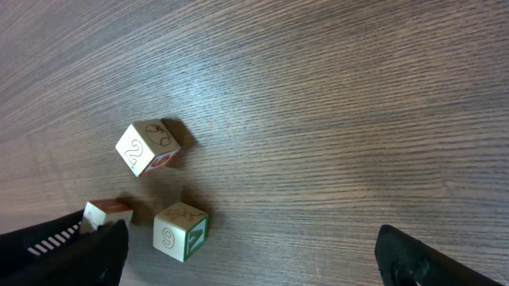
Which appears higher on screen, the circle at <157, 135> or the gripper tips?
the circle at <157, 135>
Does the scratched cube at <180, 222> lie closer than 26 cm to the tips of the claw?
yep
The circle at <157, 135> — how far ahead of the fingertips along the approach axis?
10.6 cm
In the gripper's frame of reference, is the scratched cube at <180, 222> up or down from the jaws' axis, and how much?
down by 6.3 cm
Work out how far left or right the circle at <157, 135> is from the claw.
left by 7.1 cm
